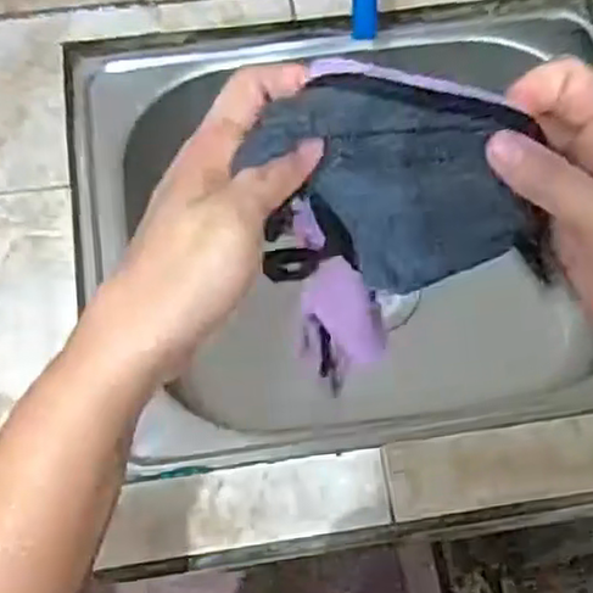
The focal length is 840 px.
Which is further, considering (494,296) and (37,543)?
(494,296)

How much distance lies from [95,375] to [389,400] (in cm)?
31.0

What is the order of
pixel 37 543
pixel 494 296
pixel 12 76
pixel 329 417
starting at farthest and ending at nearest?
pixel 12 76, pixel 329 417, pixel 494 296, pixel 37 543

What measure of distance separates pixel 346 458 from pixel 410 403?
0.199 feet

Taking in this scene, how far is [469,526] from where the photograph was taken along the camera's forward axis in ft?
1.88

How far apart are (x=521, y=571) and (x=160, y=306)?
0.37 m

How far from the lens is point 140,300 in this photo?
0.31 meters

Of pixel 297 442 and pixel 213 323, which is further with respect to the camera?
pixel 297 442

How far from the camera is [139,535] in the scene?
568mm

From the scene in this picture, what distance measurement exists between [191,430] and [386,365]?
0.16 meters

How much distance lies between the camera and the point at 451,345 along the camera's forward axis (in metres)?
0.56

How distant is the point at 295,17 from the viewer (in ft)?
2.49

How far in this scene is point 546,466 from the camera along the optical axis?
1.874 feet

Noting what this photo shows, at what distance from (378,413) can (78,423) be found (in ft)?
1.02

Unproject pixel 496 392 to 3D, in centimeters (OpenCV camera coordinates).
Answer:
(13.2, 6.4, 54.6)

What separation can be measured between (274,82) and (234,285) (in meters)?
0.09

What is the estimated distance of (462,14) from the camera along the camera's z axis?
0.78m

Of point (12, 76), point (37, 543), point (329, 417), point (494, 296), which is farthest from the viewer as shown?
point (12, 76)

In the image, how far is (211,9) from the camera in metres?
0.75

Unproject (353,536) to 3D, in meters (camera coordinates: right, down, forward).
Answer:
(0.040, 0.169, 0.580)

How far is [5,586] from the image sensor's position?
305 mm

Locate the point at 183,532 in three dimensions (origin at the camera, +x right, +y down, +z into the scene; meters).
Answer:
(-0.078, 0.163, 0.570)

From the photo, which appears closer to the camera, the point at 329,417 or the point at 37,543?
the point at 37,543
